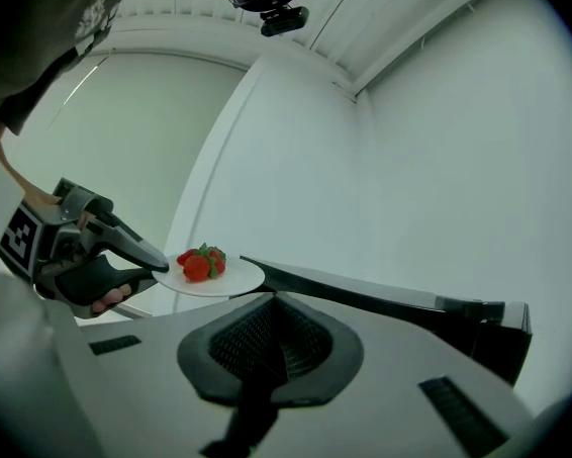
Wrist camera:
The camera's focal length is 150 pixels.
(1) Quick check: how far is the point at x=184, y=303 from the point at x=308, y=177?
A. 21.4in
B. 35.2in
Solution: B
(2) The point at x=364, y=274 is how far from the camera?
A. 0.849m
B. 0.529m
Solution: A
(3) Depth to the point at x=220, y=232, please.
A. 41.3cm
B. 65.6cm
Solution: B
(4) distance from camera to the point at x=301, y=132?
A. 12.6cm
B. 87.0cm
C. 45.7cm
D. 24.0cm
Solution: B
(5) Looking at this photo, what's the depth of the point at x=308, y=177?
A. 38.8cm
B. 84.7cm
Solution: B
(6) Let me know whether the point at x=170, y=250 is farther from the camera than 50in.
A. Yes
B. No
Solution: B
